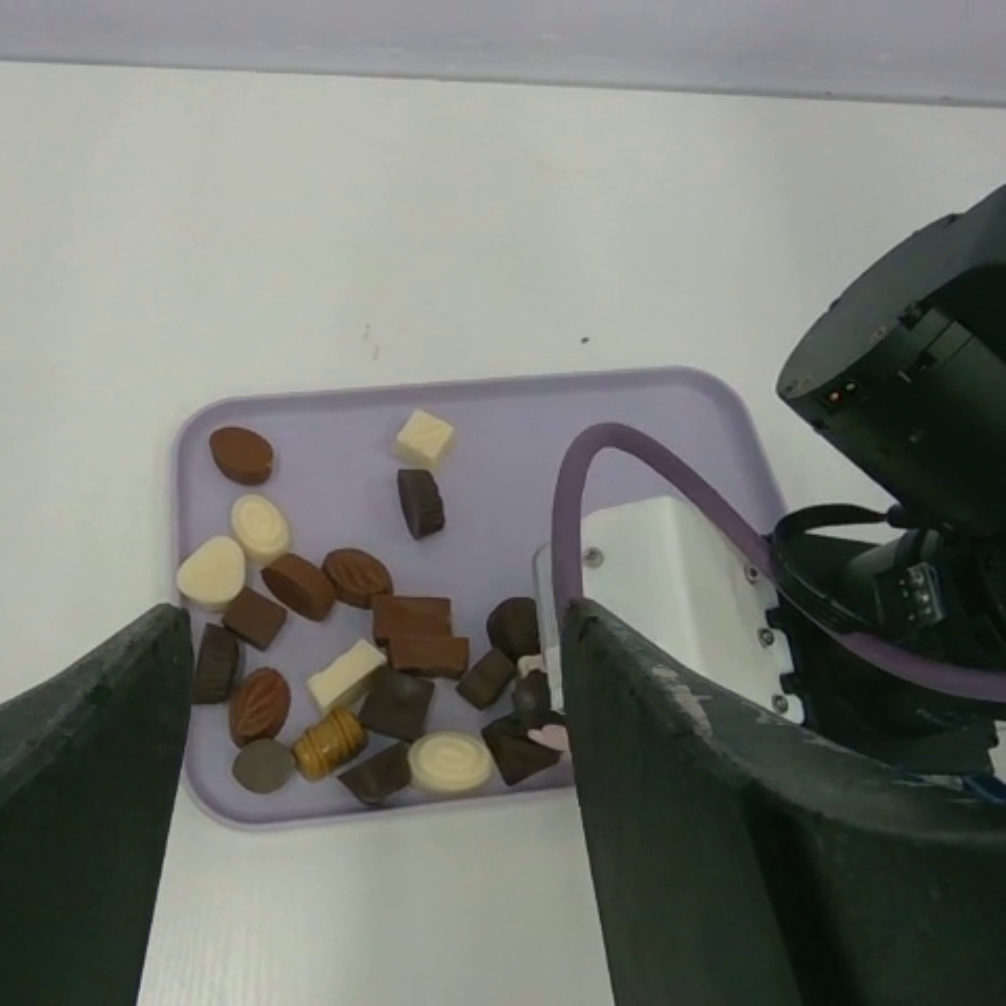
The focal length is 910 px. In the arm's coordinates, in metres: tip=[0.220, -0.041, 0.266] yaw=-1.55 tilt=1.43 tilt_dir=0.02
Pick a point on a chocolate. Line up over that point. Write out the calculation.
Chocolate: pixel (420, 493)
Going straight down, the gripper lands at: (357, 882)
Offset right in the picture ≈ 0.028 m
Offset up in the picture ≈ 0.175 m
Picture right, in the arm's axes = (cos(yaw), sin(yaw)) = (cos(-1.55), sin(-1.55)) = (0.021, -1.000)
Picture up, in the arm's axes = (-sin(yaw), cos(yaw)) = (1.000, 0.021)
Move = offset right · picture right + offset up · picture up = 0.028 · (0.021, -1.000) + 0.175 · (1.000, 0.021) = (0.176, -0.024) m
Target = tip + move = (0.220, -0.041) + (0.176, -0.024) = (0.396, -0.065) m
Distance to move = √(0.176² + (-0.024)²) = 0.178 m
Already lined up (within 0.02 m)? 0.178 ≥ 0.02, so no
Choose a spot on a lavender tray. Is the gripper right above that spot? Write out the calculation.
Lavender tray: pixel (518, 420)
Going straight down, the gripper lands at: (357, 882)
Offset right in the picture ≈ 0.083 m
Offset up in the picture ≈ 0.234 m
Picture right, in the arm's axes = (cos(yaw), sin(yaw)) = (cos(-1.55), sin(-1.55)) = (0.021, -1.000)
Picture up, in the arm's axes = (-sin(yaw), cos(yaw)) = (1.000, 0.021)
Move = offset right · picture right + offset up · picture up = 0.083 · (0.021, -1.000) + 0.234 · (1.000, 0.021) = (0.236, -0.078) m
Target = tip + move = (0.220, -0.041) + (0.236, -0.078) = (0.456, -0.119) m
Distance to move = √(0.236² + (-0.078)²) = 0.249 m
Lined up (within 0.02 m)? 0.249 ≥ 0.02, so no
